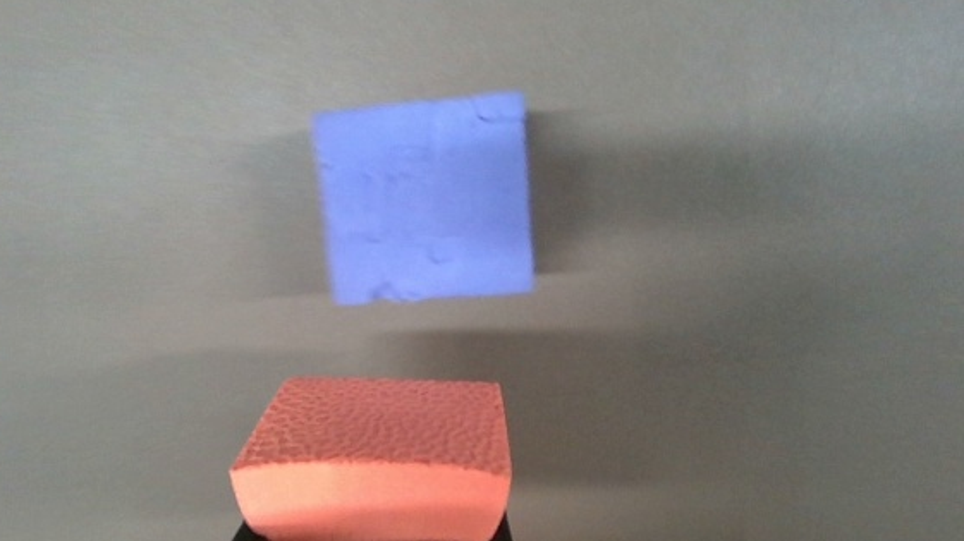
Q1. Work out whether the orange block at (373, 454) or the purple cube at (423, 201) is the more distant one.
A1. The purple cube.

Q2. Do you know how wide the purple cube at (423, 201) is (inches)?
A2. 2.4 inches.

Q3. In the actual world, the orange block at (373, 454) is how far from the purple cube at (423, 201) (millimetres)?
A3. 82 millimetres.

